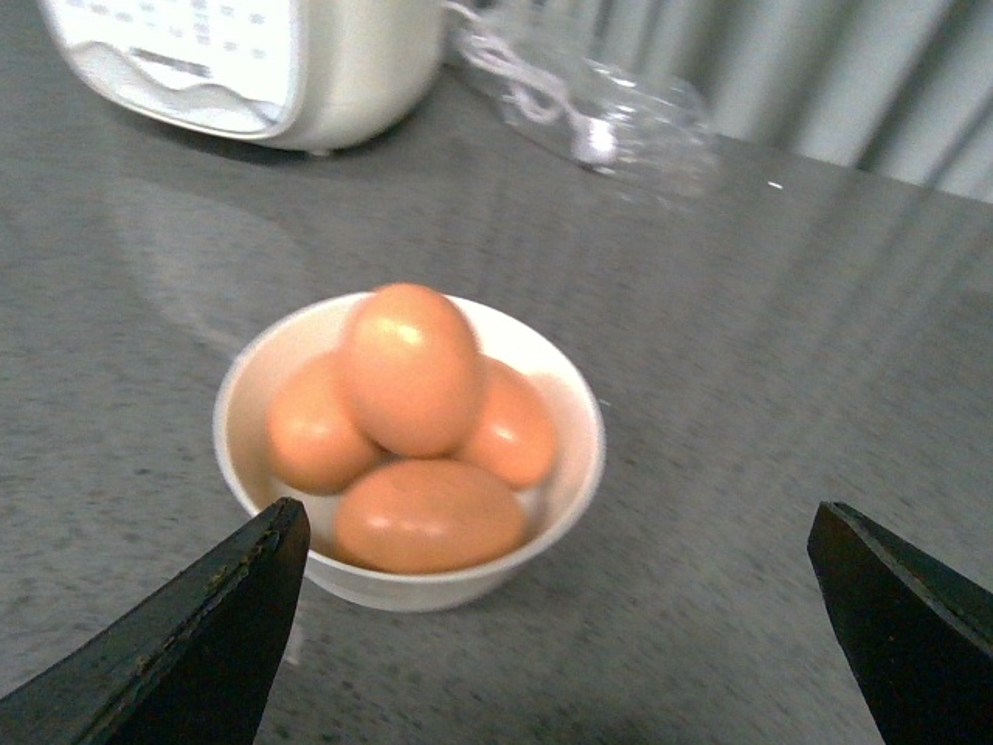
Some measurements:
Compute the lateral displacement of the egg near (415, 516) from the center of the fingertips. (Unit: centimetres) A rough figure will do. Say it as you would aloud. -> left three centimetres
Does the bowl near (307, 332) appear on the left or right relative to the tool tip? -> left
